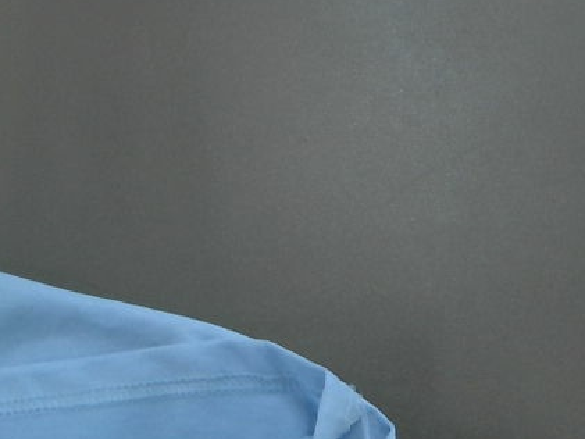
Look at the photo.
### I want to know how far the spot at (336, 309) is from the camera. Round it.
Its depth is about 0.26m.

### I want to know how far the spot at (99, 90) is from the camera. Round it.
Its depth is about 0.29m.

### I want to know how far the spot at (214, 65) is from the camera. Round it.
Its depth is about 0.30m.

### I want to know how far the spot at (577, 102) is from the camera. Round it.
Its depth is about 0.28m.

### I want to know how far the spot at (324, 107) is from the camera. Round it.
Its depth is about 0.29m.

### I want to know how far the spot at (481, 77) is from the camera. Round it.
Its depth is about 0.29m.

